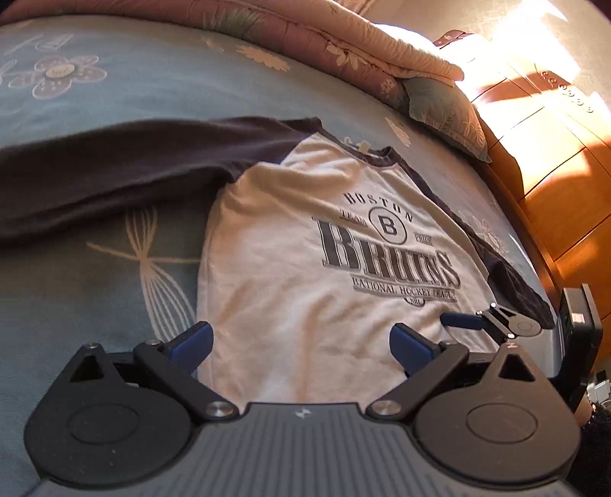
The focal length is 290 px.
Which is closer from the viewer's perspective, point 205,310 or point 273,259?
point 205,310

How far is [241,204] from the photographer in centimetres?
24.2

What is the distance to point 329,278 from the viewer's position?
0.256 meters

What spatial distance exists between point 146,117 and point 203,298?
9.20 inches

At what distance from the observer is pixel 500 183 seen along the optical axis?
34.05 inches

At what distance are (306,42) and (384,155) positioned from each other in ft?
1.630

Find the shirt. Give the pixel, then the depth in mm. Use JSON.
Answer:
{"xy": [305, 274], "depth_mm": 246}

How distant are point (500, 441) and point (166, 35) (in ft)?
2.518

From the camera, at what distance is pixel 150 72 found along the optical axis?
12.69 inches

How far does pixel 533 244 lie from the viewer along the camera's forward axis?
0.731 metres

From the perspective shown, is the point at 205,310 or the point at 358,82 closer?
the point at 205,310

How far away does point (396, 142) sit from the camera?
0.606 meters

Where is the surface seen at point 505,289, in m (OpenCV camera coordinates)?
(0.383, 0.059, 0.439)

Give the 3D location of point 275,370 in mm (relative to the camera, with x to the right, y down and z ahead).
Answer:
(-19, 76, 183)

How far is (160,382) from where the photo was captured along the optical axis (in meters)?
0.070

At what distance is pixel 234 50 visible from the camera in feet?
1.710

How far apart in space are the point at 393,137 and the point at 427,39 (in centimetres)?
76.4
